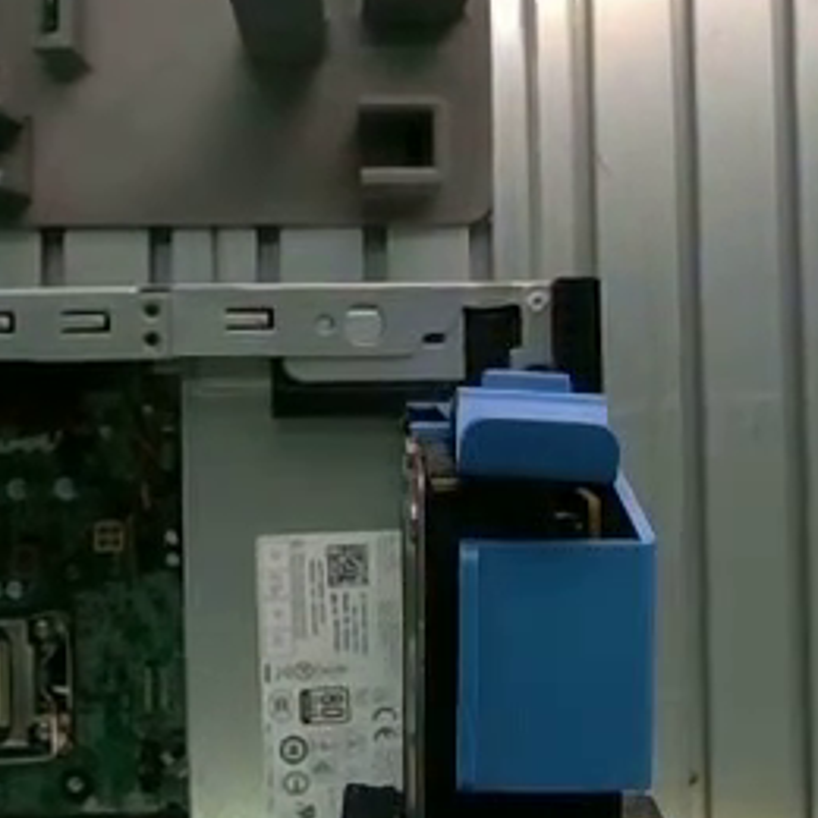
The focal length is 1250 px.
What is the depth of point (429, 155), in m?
0.428
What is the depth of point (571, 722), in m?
0.122
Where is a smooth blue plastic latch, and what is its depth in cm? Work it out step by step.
Pixel: (552, 611)
Edges: (555, 792), (558, 540)
Apparent span = sqrt((558 - 555)**2 + (792 - 540)**2) = 252 px
Physical span ~ 2.5 cm
Distance = focal length * physical span / apparent span = 1250 * 2.5 / 252 = 12.4 cm
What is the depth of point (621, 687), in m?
0.122
